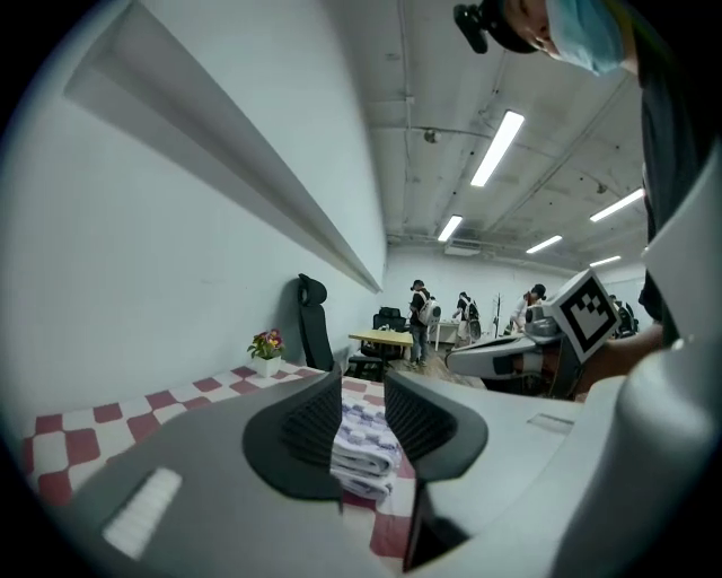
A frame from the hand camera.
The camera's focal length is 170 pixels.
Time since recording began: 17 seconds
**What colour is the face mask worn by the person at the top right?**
Light blue

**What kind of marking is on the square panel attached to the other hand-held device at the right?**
It has a black-and-white blocky square marker, like a fiducial tag.

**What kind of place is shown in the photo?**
A large indoor room or workspace

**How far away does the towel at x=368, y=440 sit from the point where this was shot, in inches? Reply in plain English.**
The towel at x=368, y=440 appears at a camera distance of 10.9 inches.

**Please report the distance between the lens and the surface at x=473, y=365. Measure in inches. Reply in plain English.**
Looking through the camera, the surface at x=473, y=365 is about 5.8 inches away.

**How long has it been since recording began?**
17 seconds

